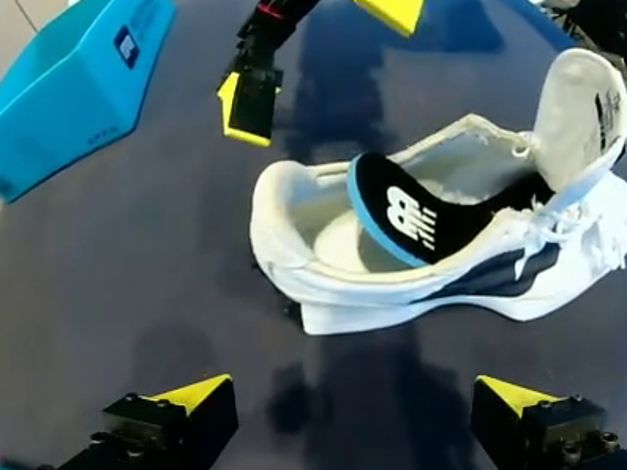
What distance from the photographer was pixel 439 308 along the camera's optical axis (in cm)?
22.0

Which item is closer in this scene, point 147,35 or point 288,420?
point 288,420

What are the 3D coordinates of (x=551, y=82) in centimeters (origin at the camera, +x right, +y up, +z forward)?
(11.1, 7.7, 11.9)

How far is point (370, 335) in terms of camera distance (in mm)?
221

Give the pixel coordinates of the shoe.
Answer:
[485, 264]

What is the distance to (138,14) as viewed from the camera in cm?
36.9

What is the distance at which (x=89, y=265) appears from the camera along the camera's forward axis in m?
0.292

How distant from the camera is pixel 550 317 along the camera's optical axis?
7.85 inches

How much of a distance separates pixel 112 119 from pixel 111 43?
100 mm

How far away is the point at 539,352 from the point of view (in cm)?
19.1

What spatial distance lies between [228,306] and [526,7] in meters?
0.627

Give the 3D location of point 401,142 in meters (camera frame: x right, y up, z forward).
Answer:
(0.078, 0.084, 0.286)

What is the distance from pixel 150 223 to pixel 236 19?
0.365m

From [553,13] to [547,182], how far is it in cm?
212.9

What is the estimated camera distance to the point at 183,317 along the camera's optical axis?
0.250 meters

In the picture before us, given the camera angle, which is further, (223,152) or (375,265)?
(223,152)

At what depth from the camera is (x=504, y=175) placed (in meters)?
0.167

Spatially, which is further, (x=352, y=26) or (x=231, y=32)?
(x=231, y=32)
